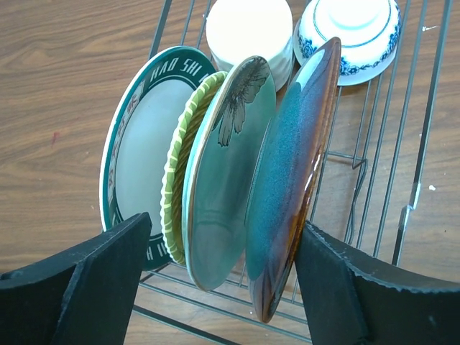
Input: Which side of the image would the plate seen at <157, 93> move toward on its way to the blue-white bowl seen at <366, 25>, the left or the right?
Output: right
Input: If the gripper were moved 170 mm forward, would its fingertips stop short of the plate seen at <157, 93>?
Output: nope
Input: When the plate seen at <157, 93> is moved to the blue-white bowl seen at <366, 25>, is the motion up or down in the image?
Output: up
